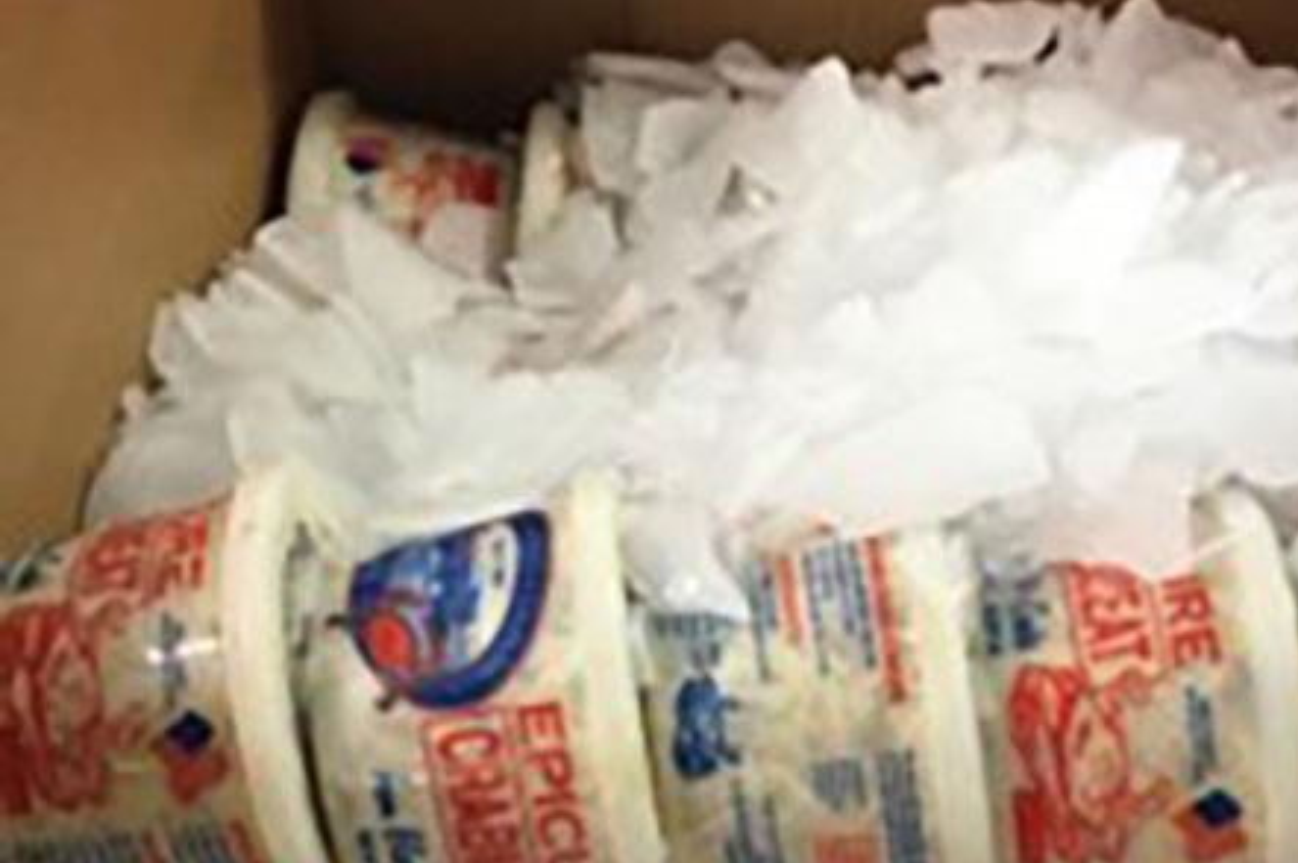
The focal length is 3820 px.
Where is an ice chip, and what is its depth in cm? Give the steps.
Position in the image: (920, 465)
Opposite edges: (785, 494), (1038, 438)
Size in the image = sqrt((1038 - 785)**2 + (494 - 438)**2) = 259 px
True size ~ 6.7 cm
Depth = focal length * true size / size in the image = 3820 * 6.7 / 259 = 98.8 cm
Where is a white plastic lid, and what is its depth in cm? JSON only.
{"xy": [274, 688], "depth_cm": 95.7}
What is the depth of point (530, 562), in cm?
96.6
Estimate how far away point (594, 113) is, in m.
1.219
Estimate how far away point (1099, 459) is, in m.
0.992
